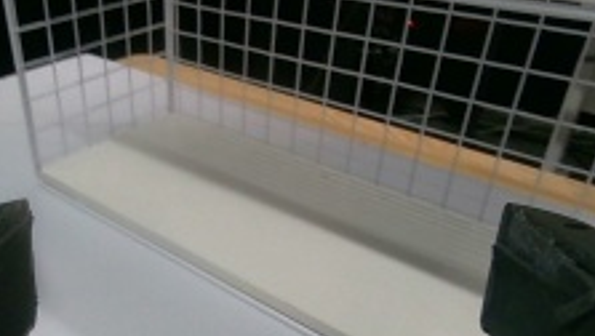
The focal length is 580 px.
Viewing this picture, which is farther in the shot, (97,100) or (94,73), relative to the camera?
(94,73)

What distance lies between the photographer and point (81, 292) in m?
0.333

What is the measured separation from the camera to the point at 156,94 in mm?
621

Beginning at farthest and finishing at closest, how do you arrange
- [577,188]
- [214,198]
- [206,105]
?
[206,105]
[577,188]
[214,198]

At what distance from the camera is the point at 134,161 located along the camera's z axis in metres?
0.454

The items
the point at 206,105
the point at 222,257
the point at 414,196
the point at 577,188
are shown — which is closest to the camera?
the point at 222,257

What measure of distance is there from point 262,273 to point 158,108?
0.298 m

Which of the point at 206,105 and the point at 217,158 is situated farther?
the point at 206,105

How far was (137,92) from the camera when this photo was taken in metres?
0.622

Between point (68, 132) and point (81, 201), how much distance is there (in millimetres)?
142

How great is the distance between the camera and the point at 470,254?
38.1 centimetres

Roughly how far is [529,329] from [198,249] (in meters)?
0.290

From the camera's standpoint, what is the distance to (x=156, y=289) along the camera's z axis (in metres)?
0.342

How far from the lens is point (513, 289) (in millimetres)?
92

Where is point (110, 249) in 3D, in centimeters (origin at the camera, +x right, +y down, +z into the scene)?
(-12.5, 5.4, 37.3)

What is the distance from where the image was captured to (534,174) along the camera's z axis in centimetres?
50.3

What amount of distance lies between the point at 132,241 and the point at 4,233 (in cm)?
31.8

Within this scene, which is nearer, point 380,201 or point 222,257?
point 222,257

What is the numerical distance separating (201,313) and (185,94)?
0.311 m

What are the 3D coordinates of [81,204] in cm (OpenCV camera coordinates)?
(-16.1, 2.6, 41.4)

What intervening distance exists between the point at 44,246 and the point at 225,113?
0.238 meters

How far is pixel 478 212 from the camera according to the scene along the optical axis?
0.437 m

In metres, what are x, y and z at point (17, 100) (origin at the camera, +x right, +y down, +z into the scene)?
(-0.298, -0.074, 0.585)
